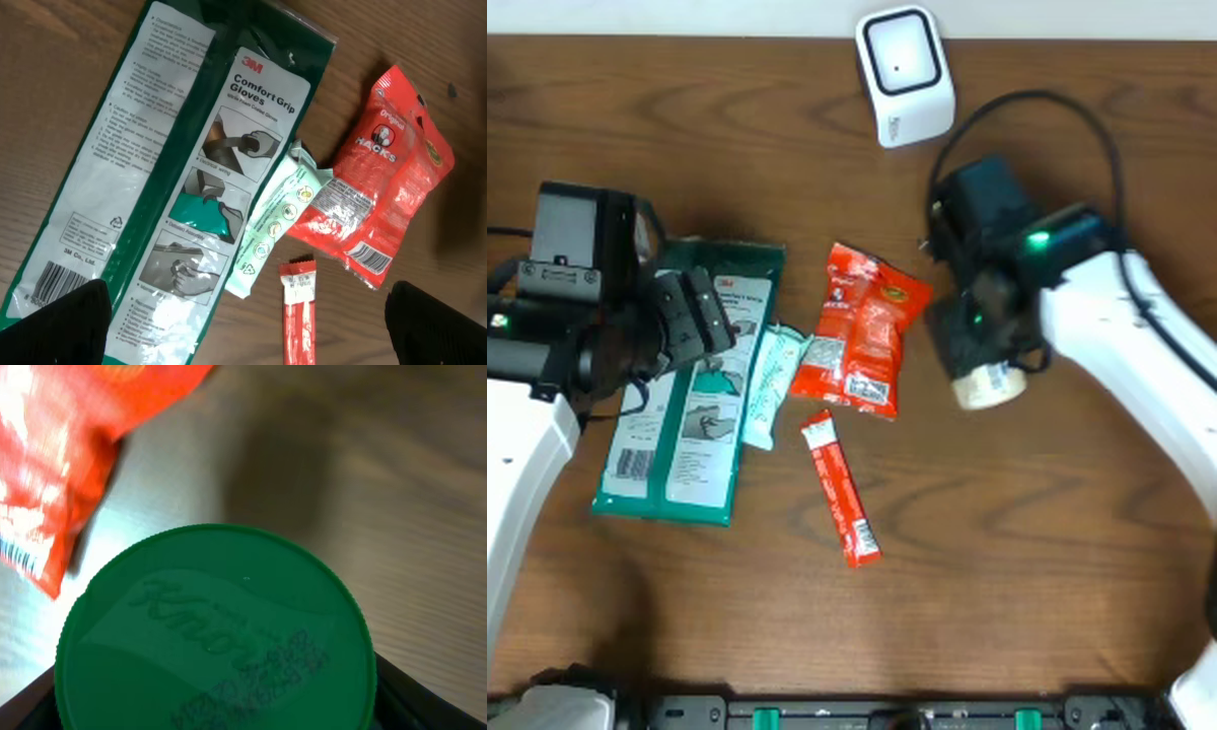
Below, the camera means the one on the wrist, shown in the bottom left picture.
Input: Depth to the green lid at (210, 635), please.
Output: around 6.0 cm
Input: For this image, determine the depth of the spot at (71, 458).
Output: around 13.5 cm
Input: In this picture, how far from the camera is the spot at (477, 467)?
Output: around 18.9 cm
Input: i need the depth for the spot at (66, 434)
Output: around 12.9 cm
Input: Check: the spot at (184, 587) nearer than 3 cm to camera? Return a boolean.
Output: false
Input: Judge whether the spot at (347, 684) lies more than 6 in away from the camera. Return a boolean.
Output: false
